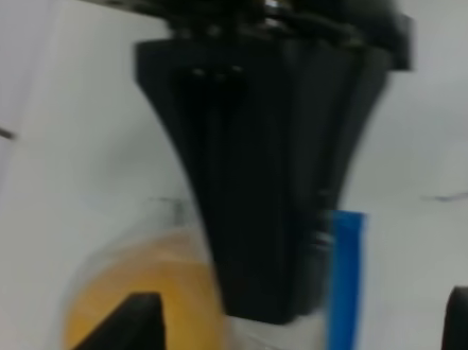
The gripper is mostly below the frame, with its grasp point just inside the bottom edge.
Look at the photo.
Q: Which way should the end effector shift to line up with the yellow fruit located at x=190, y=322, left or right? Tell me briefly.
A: Left, that's it.
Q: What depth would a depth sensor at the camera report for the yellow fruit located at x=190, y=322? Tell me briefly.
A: Maybe 263 mm.
